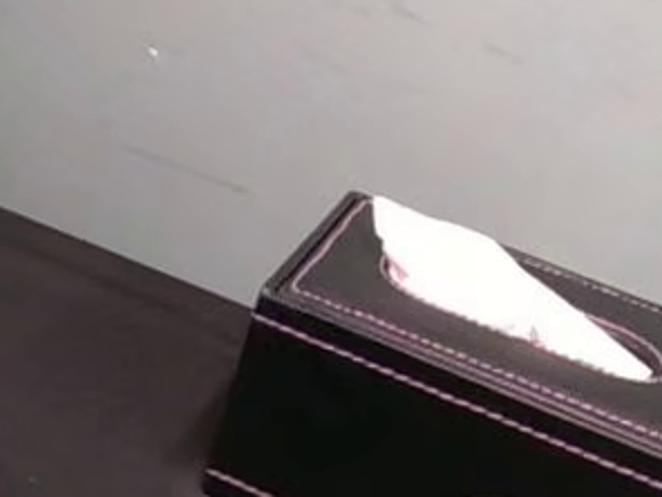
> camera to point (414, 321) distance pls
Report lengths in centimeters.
About 32.3 cm.
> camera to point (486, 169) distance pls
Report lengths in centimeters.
About 68.5 cm.
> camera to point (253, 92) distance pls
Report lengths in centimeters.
About 71.3 cm.
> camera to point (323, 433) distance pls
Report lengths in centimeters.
About 32.2 cm.
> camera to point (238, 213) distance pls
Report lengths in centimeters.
About 75.4 cm.
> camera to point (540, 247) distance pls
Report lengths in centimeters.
About 69.5 cm.
